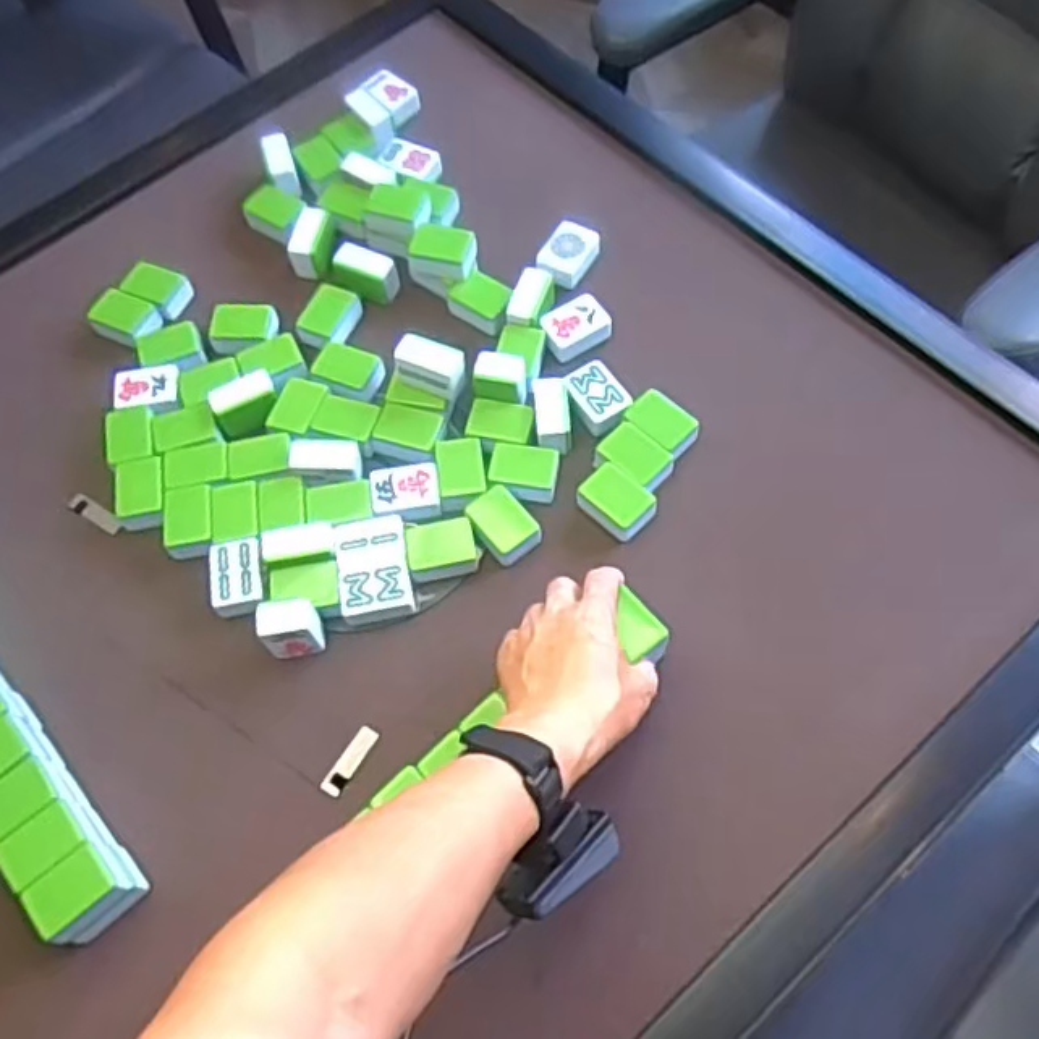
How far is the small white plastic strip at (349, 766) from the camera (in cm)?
66.4
